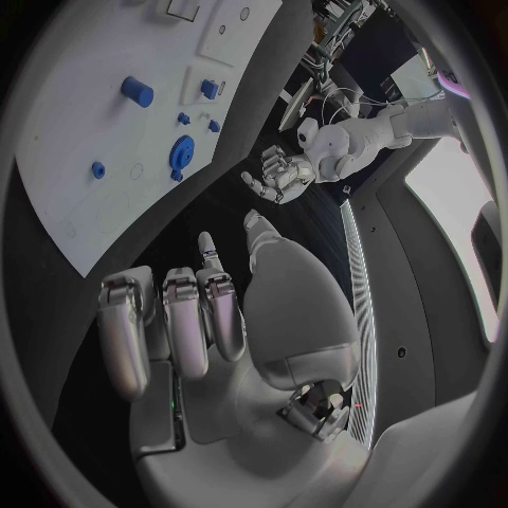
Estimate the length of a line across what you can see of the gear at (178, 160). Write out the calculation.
Real size ≈ 7.6 cm
Endpoints: (173, 179), (187, 136)
Size in pixels = √((187 − 173)² + (179 − 136)²) = 45 px
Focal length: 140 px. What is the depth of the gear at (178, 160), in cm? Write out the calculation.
Depth = focal length × real size / size in pixels = 140 × 7.6 / 45 = 23.6 cm
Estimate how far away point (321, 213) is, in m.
1.93
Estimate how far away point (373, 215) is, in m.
1.88
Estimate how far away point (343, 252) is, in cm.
189.8
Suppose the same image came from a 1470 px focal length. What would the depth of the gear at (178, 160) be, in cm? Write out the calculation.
Depth = focal length × real size / size in pixels = 1470 × 7.6 / 45 = 248.3 cm
